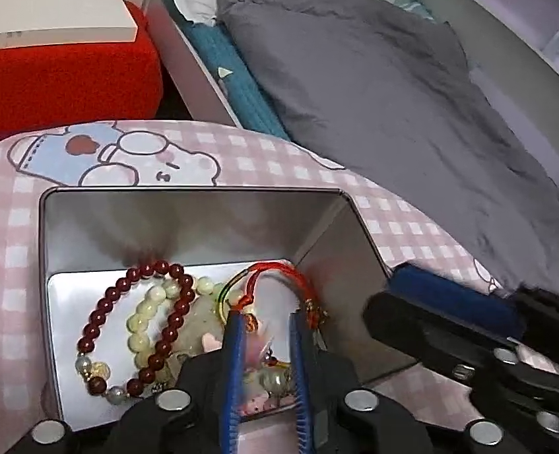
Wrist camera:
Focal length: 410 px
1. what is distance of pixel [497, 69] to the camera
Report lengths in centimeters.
The depth is 140.9 cm.
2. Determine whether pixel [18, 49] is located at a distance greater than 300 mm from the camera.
yes
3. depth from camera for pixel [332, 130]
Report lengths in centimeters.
Somewhere near 77.7 cm.
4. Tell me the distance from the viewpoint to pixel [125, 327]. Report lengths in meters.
Depth: 0.179 m.
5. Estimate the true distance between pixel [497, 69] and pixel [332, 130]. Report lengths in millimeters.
Best guess: 1107 mm.
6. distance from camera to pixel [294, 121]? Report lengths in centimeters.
Around 80.3 cm.
